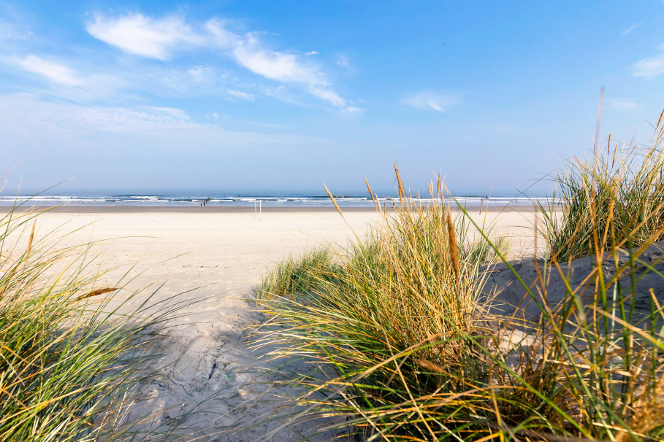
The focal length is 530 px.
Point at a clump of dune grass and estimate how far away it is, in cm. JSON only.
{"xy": [383, 287], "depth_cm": 201.6}
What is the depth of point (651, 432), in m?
1.142
